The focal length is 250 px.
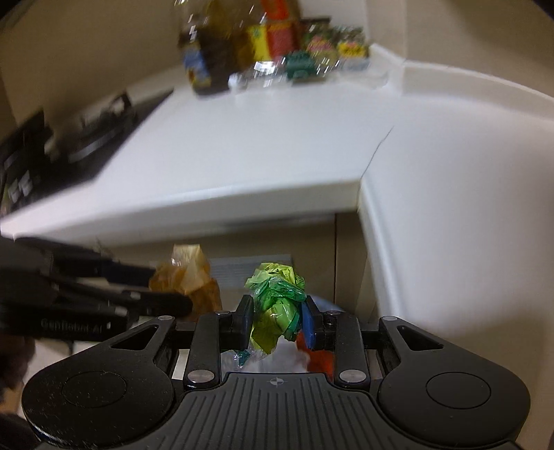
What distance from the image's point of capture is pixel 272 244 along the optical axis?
0.333 meters

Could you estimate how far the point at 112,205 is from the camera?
10.72 inches

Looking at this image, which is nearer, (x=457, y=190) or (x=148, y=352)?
(x=148, y=352)

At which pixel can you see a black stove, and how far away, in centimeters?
(69, 145), 53.0 centimeters

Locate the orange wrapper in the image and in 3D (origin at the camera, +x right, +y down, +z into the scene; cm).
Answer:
(190, 273), at (-6.4, 2.6, 19.0)

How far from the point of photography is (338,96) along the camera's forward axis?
1.148 ft

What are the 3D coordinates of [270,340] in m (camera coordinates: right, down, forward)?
(-0.002, 0.054, 0.130)

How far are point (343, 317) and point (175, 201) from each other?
213mm

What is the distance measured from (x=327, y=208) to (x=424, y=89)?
0.938 feet

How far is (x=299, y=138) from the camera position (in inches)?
10.94

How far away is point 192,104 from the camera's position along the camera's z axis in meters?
0.461

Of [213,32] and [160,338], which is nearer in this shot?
[160,338]

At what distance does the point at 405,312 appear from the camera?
134 mm

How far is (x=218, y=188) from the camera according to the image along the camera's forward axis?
0.242 metres

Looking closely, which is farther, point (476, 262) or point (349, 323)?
point (476, 262)

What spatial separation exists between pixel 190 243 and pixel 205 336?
0.923ft

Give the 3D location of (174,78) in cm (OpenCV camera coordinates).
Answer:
(-30.3, -48.3, 62.8)

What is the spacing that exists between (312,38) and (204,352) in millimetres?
556

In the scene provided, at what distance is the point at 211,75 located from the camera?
424 mm
